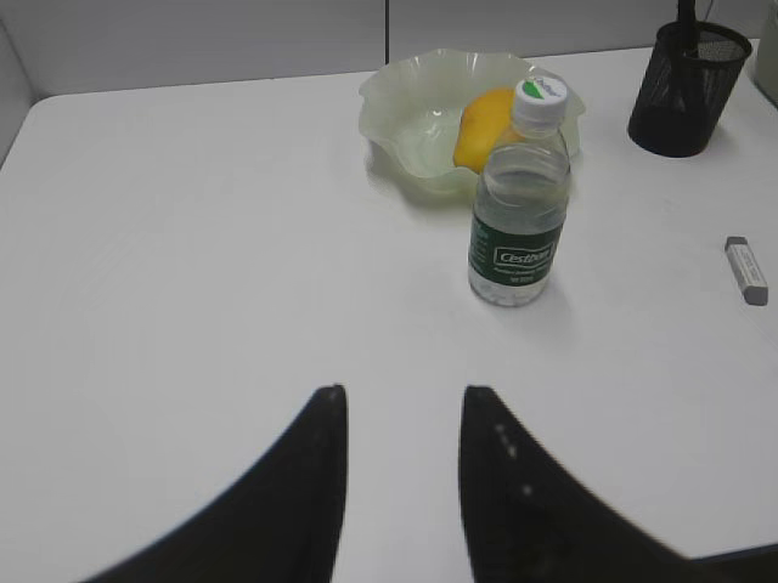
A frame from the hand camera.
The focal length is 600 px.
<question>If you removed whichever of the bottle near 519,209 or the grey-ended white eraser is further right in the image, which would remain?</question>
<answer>The bottle</answer>
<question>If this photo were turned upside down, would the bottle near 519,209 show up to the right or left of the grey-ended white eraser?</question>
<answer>Right</answer>
